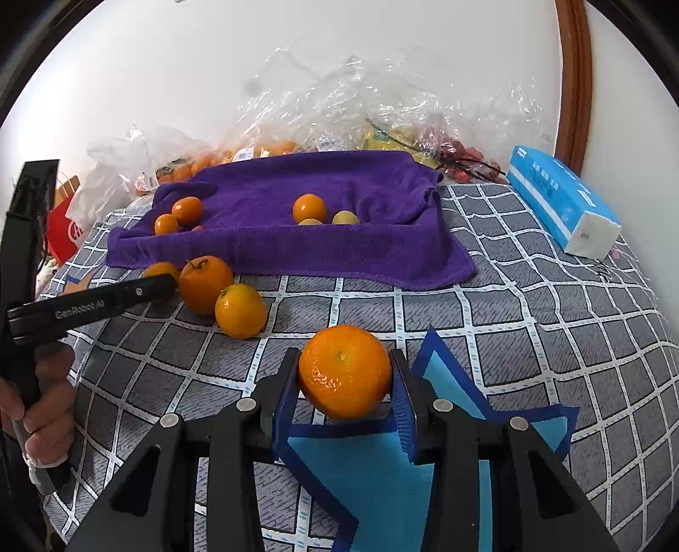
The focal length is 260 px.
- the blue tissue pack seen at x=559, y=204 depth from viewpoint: 188 mm
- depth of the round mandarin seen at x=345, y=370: 97 mm
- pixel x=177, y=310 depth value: 179 mm
